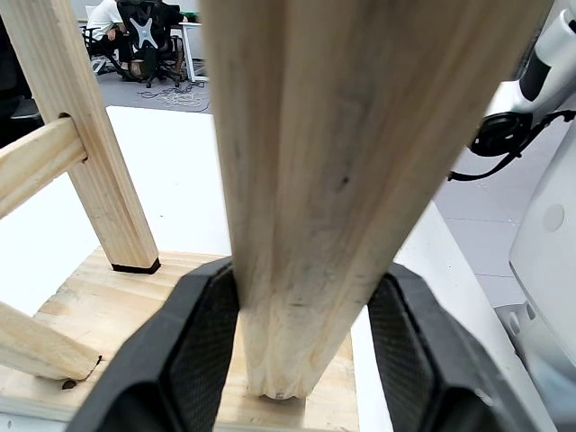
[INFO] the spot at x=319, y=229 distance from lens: 0.06 m.
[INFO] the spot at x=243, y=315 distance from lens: 0.09 m.
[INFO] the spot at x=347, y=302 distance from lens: 0.08 m.
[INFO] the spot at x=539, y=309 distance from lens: 0.21 m.
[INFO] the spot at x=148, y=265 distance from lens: 0.23 m.
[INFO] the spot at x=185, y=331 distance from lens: 0.06 m.
